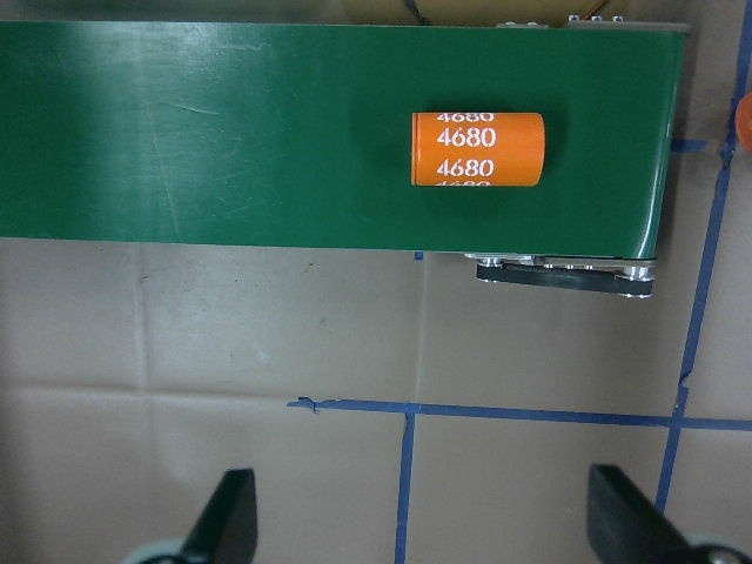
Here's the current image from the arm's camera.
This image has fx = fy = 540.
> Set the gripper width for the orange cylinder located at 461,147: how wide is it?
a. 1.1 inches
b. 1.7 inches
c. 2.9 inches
b.
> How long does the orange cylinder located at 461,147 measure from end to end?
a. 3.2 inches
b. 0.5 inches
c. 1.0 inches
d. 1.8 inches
a.
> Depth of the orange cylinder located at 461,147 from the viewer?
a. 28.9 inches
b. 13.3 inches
b.
